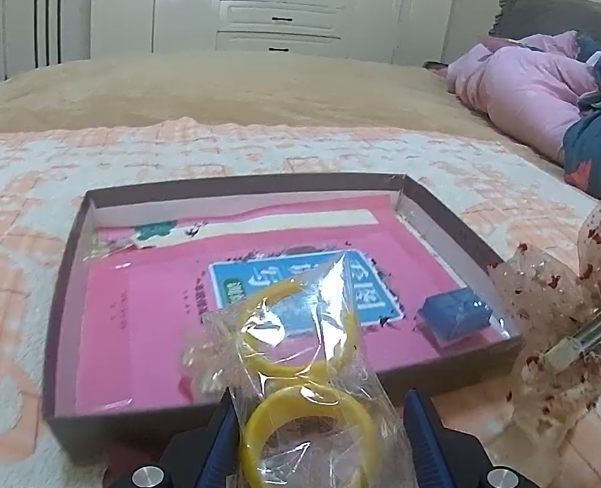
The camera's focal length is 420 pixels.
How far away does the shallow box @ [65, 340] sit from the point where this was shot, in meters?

0.204

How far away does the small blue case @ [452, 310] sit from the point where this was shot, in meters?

0.253

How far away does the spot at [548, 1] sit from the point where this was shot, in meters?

1.544

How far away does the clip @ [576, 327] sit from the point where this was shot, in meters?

0.145

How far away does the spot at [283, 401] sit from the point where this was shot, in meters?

0.101

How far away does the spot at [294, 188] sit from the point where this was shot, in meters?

0.381

